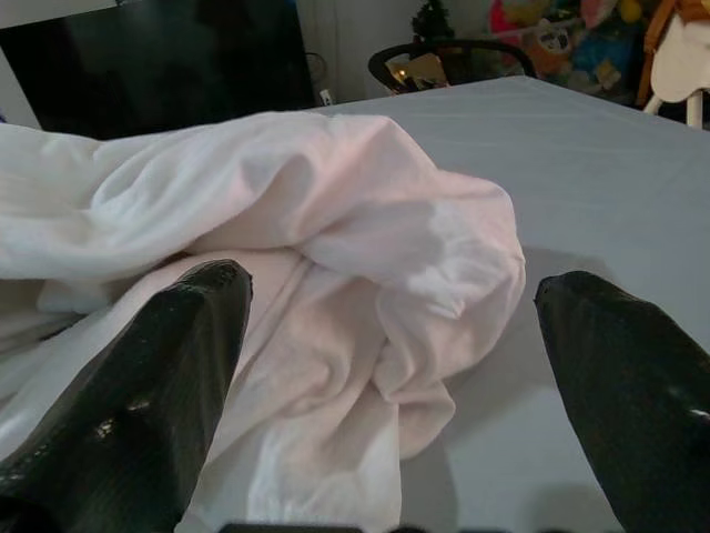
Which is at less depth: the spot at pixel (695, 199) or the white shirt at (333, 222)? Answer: I'd say the white shirt at (333, 222).
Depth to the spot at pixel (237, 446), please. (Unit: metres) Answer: I'd estimate 0.124 metres.
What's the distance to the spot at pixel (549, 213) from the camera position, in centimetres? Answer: Roughly 29.7 centimetres.
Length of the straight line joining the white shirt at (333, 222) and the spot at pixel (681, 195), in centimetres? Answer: Looks like 25.2 centimetres.
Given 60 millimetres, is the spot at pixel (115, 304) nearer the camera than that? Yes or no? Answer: no
